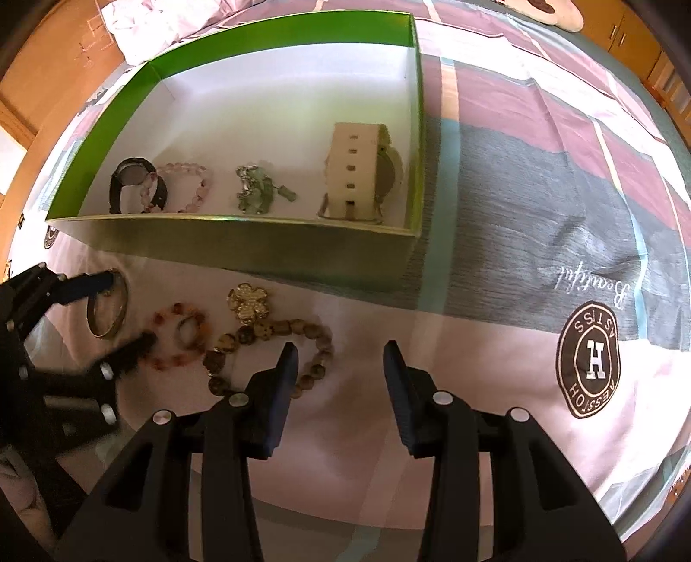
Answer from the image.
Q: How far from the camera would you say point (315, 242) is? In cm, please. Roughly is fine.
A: 9 cm.
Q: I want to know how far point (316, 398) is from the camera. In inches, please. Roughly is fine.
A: 5 in.
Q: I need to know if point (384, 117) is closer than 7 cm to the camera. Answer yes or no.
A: No.
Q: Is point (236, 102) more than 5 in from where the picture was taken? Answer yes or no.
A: Yes.
